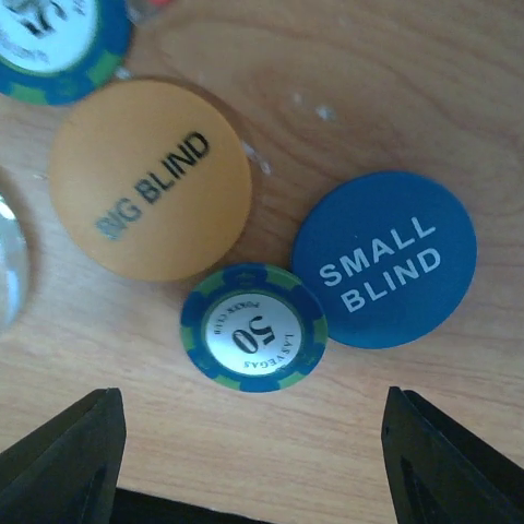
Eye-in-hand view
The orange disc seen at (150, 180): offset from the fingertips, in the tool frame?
left 2.5 centimetres; up 4.5 centimetres; forward 2.8 centimetres
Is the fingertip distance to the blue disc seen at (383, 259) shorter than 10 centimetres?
yes
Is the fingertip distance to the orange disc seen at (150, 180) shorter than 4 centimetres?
no
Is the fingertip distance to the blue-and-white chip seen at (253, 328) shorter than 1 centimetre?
no
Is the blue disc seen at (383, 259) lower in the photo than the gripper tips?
no
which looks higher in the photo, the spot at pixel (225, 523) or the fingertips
the fingertips
